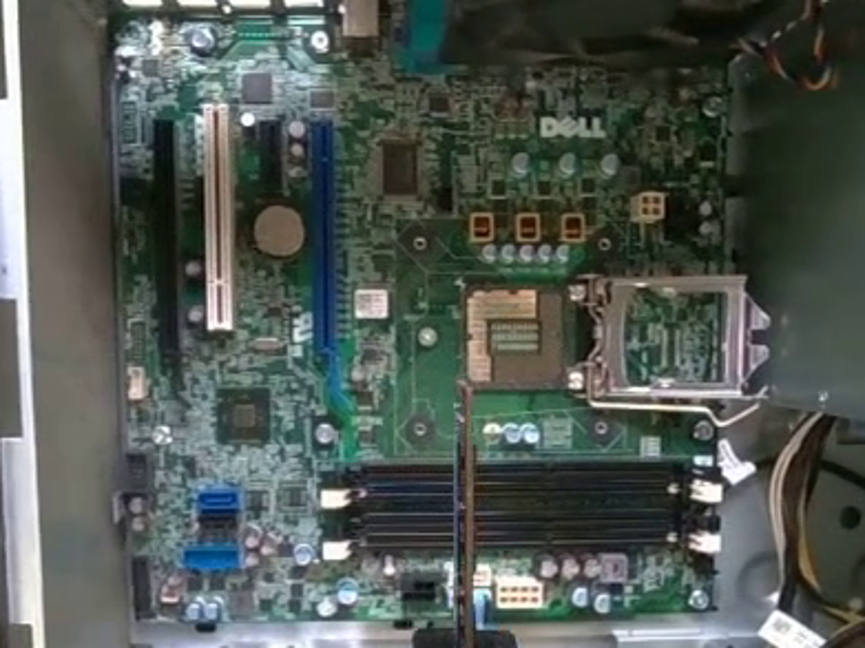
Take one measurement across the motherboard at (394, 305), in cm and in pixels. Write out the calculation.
True size: about 24.4 cm
Endpoints: (121, 307), (727, 303)
Size in pixels = sqrt((727 - 121)^2 + (307 - 303)^2) = 606 px
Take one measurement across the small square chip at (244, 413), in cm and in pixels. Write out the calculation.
True size: about 2.3 cm
Endpoints: (244, 388), (244, 443)
Size in pixels = 443 - 388 = 55 px
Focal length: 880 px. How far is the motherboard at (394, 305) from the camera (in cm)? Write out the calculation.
Distance = focal length * true size / size in pixels = 880 * 24.4 / 606 = 35.4 cm
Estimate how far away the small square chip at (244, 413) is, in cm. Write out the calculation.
Distance = focal length * true size / size in pixels = 880 * 2.3 / 55 = 36.8 cm
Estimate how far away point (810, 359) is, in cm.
30.6
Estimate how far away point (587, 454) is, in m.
0.364
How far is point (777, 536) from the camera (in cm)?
37.7
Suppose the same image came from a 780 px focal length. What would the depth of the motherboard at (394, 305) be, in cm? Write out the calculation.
Distance = focal length * true size / size in pixels = 780 * 24.4 / 606 = 31.4 cm
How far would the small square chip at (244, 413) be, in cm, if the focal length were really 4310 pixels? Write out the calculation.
Distance = focal length * true size / size in pixels = 4310 * 2.3 / 55 = 180.2 cm
